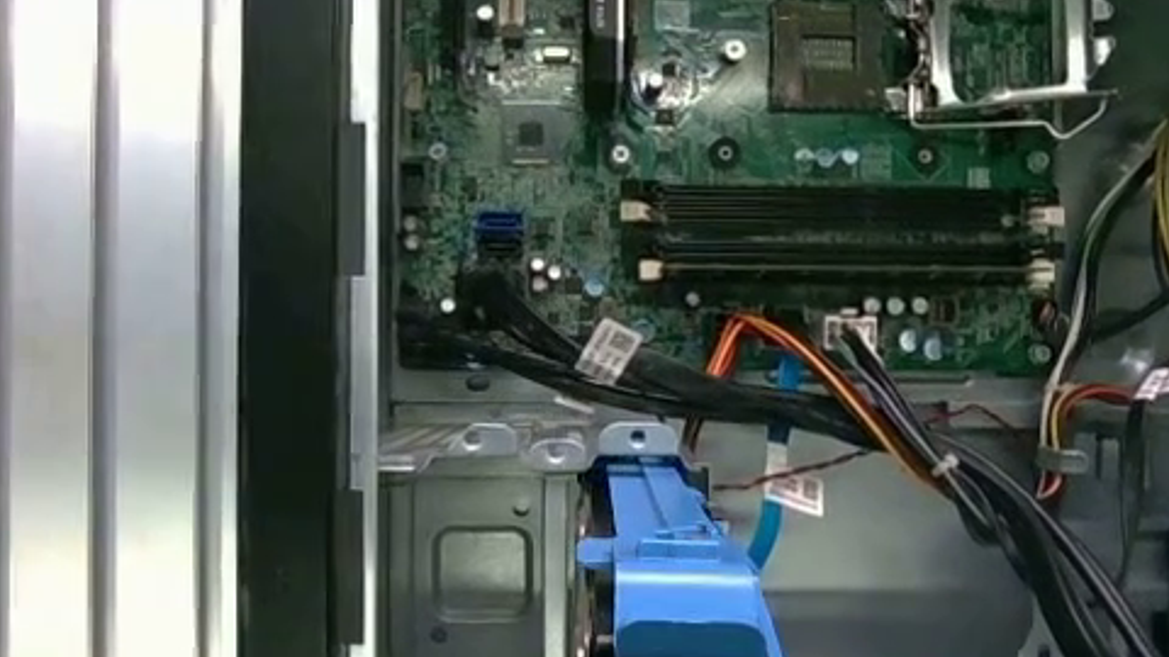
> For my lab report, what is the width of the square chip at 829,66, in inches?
1.6 inches.
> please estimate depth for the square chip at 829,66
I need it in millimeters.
357 millimeters.
